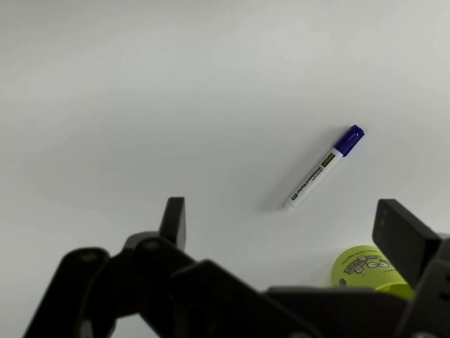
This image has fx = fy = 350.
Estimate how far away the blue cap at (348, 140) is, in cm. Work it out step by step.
Real size: about 3.7 cm
Opposite edges: (339, 151), (359, 128)
Apparent size = sqrt((359 - 339)^2 + (151 - 128)^2) = 30 px
Depth = focal length * real size / apparent size = 350 * 3.7 / 30 = 43.2 cm
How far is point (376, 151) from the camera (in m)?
0.443
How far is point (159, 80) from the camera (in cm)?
43.1
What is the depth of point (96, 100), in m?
0.438
